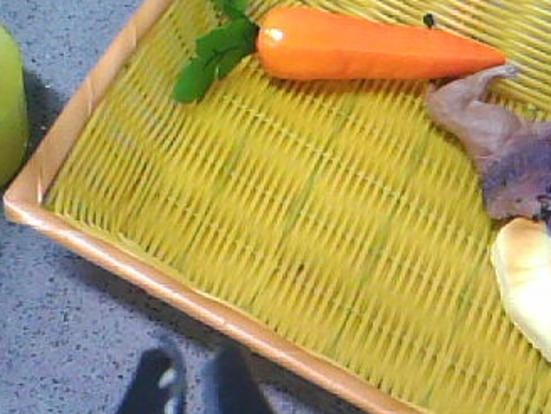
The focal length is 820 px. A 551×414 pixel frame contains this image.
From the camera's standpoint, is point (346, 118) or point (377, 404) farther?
point (346, 118)

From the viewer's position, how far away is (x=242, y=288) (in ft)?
1.33

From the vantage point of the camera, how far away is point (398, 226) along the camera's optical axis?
1.462 ft

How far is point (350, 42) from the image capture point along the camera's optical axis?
46.1cm

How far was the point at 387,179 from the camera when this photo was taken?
0.46m

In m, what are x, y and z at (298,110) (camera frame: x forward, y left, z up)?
(0.476, -0.013, 0.056)

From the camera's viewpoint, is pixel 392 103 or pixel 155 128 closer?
pixel 155 128

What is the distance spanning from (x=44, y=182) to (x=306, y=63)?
17.1 cm

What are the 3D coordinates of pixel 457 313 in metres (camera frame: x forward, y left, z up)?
(0.424, -0.089, -0.053)

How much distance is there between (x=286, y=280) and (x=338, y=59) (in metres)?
0.13

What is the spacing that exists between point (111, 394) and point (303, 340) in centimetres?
9.3

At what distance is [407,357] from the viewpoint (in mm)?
406

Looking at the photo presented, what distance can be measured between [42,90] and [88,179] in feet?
0.36

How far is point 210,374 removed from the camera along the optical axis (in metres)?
0.10

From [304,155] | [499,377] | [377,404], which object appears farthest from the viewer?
[304,155]

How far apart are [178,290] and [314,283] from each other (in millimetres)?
102

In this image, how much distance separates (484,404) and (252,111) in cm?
19.4

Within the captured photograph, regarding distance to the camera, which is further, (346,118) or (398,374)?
(346,118)

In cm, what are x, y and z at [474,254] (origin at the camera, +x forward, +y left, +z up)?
(44.4, -10.2, -2.5)

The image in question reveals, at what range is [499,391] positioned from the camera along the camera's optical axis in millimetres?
401

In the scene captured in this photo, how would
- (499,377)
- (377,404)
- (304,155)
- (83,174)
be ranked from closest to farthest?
(377,404) < (83,174) < (499,377) < (304,155)

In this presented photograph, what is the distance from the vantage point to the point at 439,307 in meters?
0.42

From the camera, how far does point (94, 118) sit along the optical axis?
387mm
